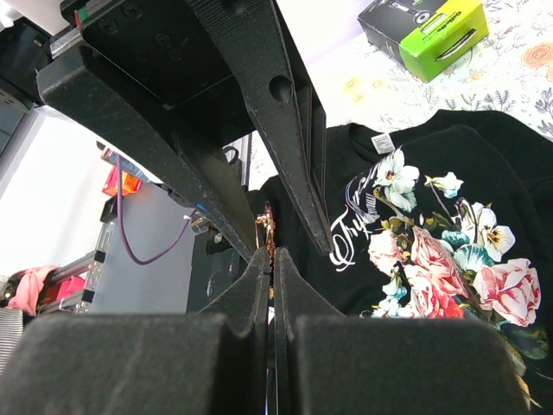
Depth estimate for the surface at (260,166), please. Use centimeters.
64.6 centimeters
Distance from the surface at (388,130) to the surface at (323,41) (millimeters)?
308 millimeters
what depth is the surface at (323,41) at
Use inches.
27.0 inches
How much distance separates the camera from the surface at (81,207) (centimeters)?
117.4 centimeters
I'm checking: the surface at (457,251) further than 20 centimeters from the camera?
yes
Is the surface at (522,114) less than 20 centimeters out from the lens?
no
